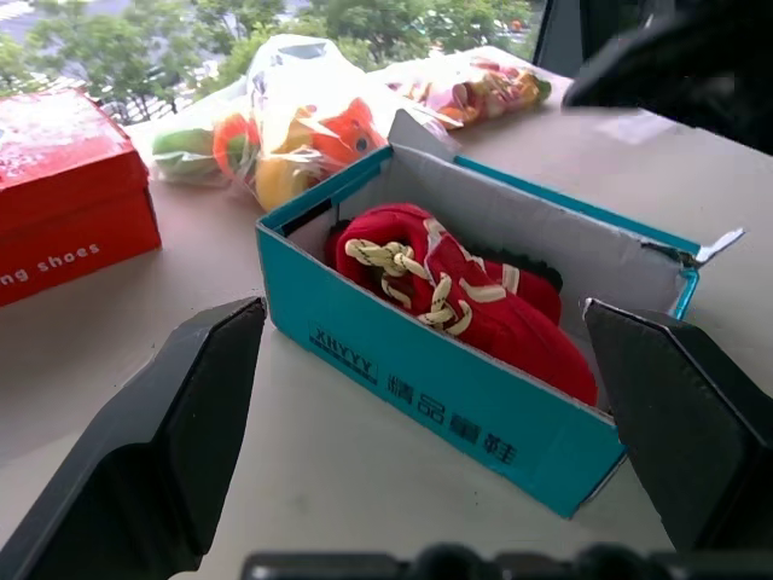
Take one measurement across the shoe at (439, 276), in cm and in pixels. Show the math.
Real size: about 14.5 cm
Edges: (350, 223), (587, 364)
Size in the image = sqrt((587 - 350)^2 + (364 - 223)^2) = 276 px
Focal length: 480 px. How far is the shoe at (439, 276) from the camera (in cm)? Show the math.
Distance = focal length * real size / size in the image = 480 * 14.5 / 276 = 25.2 cm
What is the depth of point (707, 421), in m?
0.066
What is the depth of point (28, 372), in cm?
27.2
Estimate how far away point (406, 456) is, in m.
0.243
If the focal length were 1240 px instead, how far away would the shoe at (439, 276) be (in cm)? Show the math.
Distance = focal length * real size / size in the image = 1240 * 14.5 / 276 = 65.1 cm
